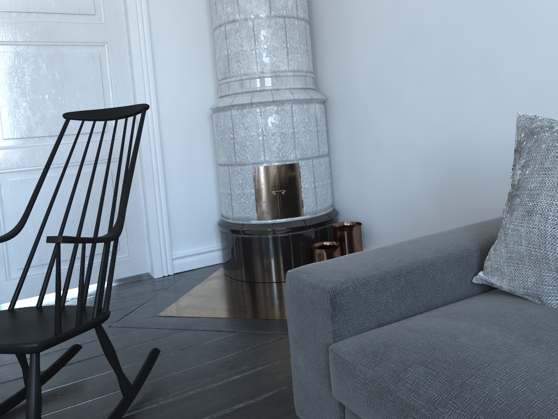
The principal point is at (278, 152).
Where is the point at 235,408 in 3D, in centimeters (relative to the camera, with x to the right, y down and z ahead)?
(-14, 80, 150)

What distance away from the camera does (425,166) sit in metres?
2.36

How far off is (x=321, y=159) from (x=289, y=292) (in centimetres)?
166

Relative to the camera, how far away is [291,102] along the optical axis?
2729 millimetres

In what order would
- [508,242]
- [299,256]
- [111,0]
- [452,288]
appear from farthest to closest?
[111,0] > [299,256] > [452,288] > [508,242]

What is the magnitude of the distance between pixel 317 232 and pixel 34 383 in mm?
1810

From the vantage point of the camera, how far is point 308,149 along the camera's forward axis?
2780 millimetres

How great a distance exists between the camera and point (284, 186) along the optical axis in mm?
2727

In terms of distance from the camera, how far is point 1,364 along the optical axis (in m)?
1.97

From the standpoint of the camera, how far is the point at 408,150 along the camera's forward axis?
245 cm

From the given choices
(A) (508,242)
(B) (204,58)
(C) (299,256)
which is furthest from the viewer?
(B) (204,58)

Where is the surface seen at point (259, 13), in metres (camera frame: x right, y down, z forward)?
(-0.11, -0.79, 2.73)

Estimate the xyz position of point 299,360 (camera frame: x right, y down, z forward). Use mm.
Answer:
(53, 543, 1251)

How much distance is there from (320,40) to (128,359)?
2093 mm

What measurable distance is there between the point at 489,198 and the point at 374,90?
0.88 m

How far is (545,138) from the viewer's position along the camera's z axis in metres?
1.22

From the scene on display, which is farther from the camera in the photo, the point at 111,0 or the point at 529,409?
the point at 111,0

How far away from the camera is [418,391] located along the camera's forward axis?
0.88 m

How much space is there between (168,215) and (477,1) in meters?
2.15

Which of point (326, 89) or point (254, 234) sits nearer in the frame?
point (254, 234)

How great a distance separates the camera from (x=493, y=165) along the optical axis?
2.02 m

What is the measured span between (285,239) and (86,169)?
1279 mm

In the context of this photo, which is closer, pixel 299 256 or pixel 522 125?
pixel 522 125
